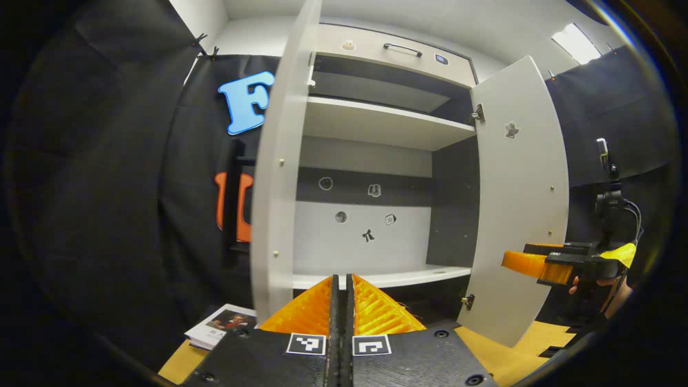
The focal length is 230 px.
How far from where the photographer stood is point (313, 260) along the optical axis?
67.0 centimetres

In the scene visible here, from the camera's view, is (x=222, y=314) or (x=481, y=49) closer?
(x=222, y=314)

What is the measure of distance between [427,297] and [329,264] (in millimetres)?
398

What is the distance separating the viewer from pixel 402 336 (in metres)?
0.063

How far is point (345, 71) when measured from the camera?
0.480 meters

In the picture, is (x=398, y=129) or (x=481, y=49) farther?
(x=481, y=49)

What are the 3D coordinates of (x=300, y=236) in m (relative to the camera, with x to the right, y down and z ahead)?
(-0.134, 0.153, 0.667)

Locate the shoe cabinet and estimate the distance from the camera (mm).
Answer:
[387, 126], 506 mm

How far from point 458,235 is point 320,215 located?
1.385 feet

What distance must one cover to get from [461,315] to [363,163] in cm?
62.4

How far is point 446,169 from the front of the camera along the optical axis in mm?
651

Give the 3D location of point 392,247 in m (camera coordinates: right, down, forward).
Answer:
(0.160, 0.206, 0.711)

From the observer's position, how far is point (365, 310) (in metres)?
0.091

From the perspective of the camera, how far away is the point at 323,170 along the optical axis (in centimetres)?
68.1

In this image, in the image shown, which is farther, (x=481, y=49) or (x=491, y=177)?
(x=481, y=49)

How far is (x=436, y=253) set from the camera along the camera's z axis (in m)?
0.672

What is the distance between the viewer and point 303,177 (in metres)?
0.671

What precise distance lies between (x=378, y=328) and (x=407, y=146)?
27.45 inches
